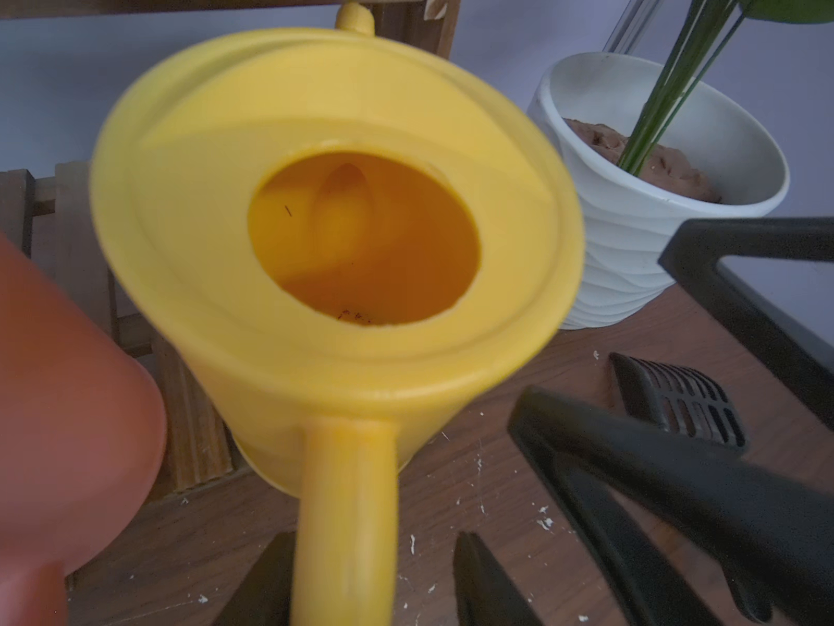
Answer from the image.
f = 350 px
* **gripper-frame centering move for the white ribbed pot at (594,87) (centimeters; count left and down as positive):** [-20.9, -12.6]
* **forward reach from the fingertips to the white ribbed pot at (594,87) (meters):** 0.328
